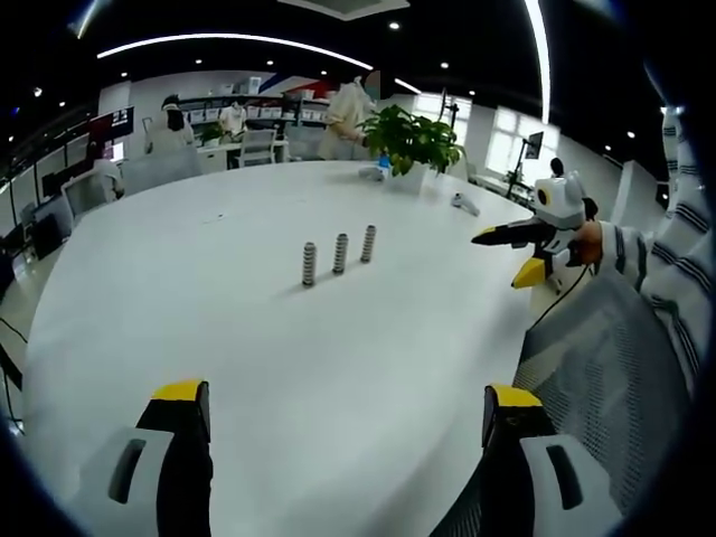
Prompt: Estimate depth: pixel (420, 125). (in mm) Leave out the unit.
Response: 681

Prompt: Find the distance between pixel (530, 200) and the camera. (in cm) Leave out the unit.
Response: 230.8

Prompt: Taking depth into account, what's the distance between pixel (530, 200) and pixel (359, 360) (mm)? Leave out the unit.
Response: 3310

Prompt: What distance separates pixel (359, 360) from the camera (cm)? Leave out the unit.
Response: 21.6

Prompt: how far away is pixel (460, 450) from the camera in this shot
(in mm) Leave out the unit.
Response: 143

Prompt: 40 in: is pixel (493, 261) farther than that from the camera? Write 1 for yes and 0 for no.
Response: 0

